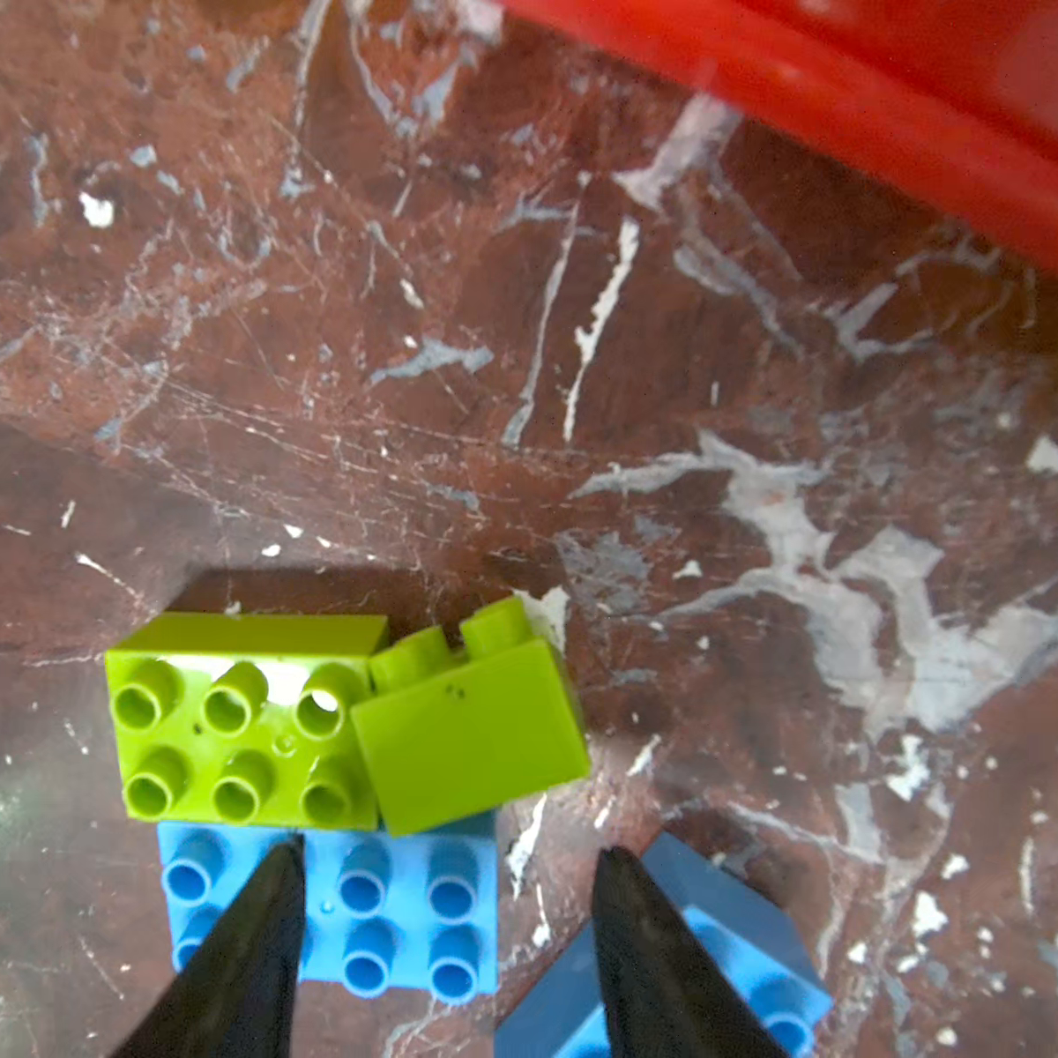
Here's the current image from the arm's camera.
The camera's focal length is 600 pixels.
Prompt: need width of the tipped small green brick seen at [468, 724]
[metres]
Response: 0.035 m

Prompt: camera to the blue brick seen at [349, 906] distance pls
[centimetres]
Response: 10.7 cm

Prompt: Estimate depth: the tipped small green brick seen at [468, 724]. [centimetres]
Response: 9.5 cm

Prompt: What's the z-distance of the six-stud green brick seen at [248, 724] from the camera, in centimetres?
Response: 10.2 cm

